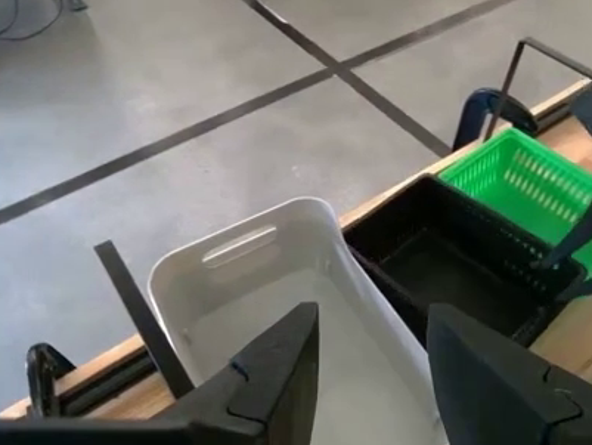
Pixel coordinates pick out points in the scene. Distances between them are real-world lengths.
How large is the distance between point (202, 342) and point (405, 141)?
163.1 cm

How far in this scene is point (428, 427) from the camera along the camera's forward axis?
33.9 cm

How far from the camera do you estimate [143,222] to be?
170.6 cm

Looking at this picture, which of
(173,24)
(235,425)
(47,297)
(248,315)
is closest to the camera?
(235,425)

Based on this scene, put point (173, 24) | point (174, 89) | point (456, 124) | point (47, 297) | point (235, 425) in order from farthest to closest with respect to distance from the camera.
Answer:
point (173, 24)
point (174, 89)
point (456, 124)
point (47, 297)
point (235, 425)

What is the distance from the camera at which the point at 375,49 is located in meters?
2.347

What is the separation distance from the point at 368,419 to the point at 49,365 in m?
0.282

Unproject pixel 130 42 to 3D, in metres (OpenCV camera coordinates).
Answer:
(-0.820, -0.899, 2.504)

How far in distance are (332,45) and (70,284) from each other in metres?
1.620

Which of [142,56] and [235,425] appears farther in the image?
[142,56]

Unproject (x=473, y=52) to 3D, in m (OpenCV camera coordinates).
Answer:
(0.861, -0.824, 2.281)

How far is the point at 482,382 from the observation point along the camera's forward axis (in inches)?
2.88

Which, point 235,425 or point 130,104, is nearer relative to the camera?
point 235,425

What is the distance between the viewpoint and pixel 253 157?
6.196 ft

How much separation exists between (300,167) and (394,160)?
0.361m

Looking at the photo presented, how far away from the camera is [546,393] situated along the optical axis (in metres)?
0.061

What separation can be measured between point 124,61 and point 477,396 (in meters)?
2.585

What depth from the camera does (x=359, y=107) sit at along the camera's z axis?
205.2cm

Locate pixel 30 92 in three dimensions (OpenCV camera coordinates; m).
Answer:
(-1.180, -0.577, 2.259)

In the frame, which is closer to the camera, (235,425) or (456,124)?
(235,425)

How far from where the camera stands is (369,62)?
2.272 metres

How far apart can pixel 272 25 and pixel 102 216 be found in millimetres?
1397

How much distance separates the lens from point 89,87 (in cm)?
226.3
